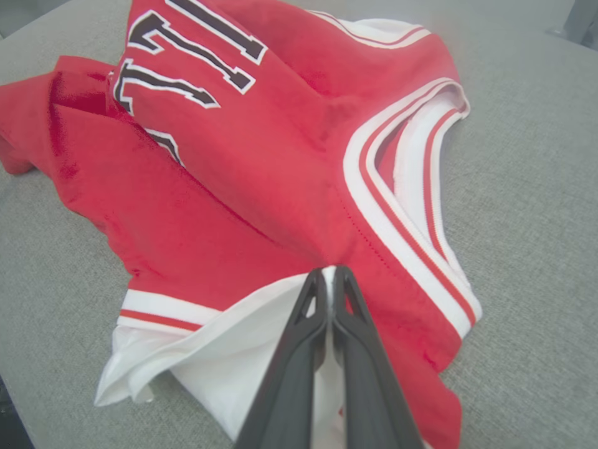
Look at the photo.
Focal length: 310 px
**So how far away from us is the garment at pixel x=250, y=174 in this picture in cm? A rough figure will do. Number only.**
13

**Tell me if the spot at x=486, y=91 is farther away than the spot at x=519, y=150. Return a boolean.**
True

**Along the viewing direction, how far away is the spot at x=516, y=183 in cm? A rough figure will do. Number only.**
16

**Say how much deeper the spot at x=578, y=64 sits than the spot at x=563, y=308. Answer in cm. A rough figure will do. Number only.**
10

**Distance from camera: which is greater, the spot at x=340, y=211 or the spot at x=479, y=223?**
spot at x=479, y=223

